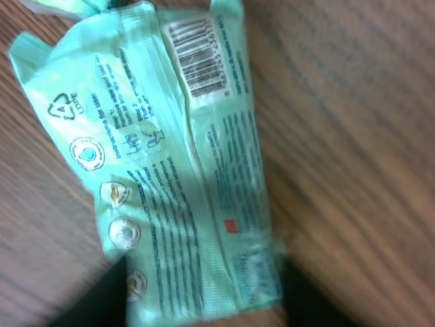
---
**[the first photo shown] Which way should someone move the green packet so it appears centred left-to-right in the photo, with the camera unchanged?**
right

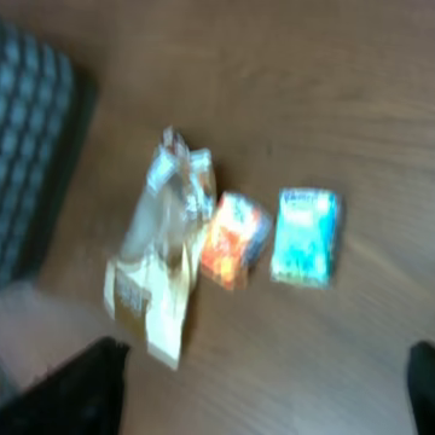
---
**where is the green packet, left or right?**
right

